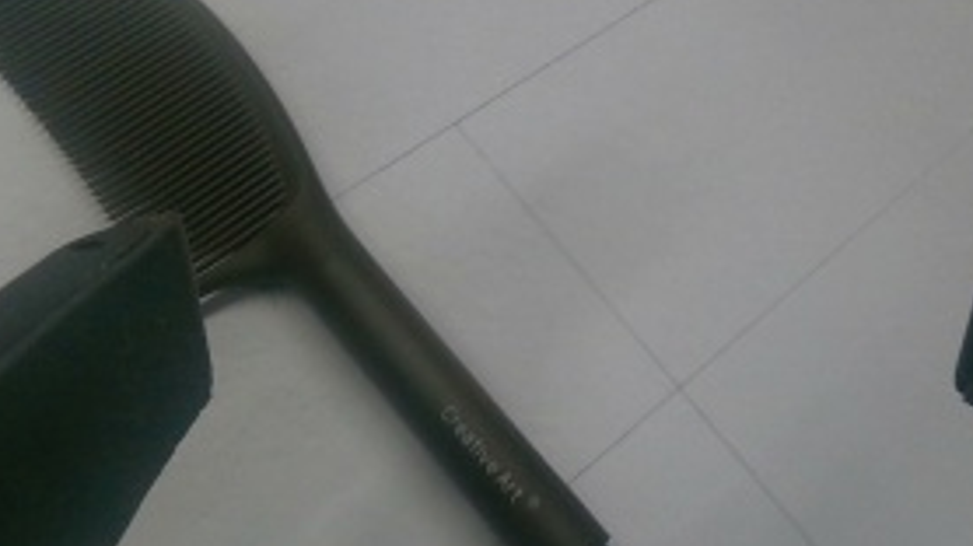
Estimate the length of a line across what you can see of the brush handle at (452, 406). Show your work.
Real size ≈ 1.6 cm
Endpoints: (420, 432), (478, 386)
Size in the image = √((478 - 420)² + (432 - 386)²) = 74 px
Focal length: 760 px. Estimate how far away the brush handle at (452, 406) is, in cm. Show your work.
Depth = focal length · real size / size in the image = 760 · 1.6 / 74 = 16.4 cm
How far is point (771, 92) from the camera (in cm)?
22.3
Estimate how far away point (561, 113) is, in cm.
21.2
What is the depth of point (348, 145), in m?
0.20
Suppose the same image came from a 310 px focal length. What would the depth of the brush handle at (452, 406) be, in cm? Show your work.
Depth = focal length · real size / size in the image = 310 · 1.6 / 74 = 6.7 cm
